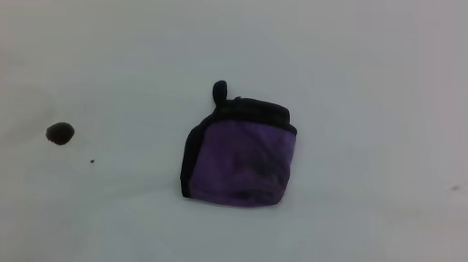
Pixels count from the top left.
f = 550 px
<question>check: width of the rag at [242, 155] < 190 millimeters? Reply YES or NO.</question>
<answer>YES.</answer>
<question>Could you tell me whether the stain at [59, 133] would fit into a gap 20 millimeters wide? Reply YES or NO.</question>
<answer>NO.</answer>
